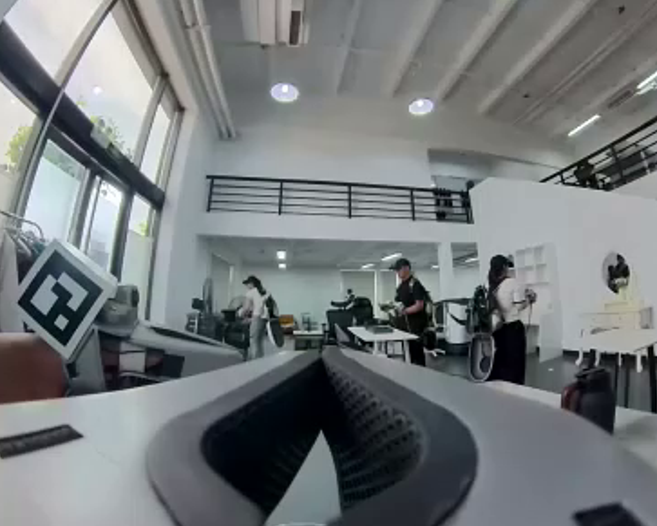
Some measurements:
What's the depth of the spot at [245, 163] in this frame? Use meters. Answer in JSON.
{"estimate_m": 5.43}
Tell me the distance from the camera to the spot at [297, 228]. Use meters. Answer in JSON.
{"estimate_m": 5.31}
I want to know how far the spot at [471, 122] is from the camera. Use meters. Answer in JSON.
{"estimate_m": 6.35}
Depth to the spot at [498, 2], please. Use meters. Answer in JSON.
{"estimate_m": 3.15}
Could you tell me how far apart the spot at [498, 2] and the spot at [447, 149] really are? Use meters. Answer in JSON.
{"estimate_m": 3.58}
